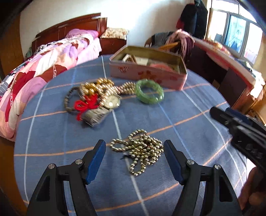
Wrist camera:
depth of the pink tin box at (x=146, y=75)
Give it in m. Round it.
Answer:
0.23m.
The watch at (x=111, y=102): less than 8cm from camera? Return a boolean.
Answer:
False
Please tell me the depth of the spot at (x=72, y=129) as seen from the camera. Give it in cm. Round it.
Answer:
15cm.
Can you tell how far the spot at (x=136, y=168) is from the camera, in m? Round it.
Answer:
0.12m.
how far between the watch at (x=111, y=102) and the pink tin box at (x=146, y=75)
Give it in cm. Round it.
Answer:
11cm.
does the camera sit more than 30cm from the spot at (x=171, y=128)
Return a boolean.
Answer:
False
